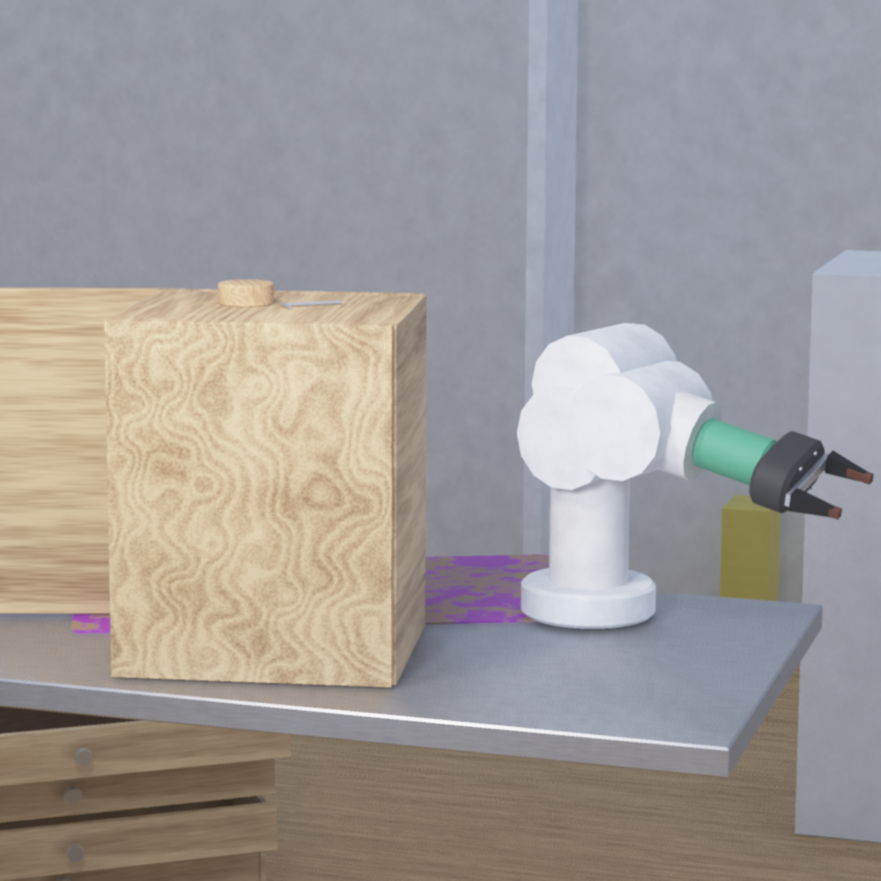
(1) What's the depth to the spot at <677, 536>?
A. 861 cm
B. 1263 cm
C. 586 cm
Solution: C
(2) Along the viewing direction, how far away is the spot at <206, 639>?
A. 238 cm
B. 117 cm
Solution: A
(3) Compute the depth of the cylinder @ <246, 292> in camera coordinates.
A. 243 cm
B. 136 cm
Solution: A
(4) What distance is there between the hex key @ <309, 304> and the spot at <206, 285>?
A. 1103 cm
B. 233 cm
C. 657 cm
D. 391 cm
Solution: D
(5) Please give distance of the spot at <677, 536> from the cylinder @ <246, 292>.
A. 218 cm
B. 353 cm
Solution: B
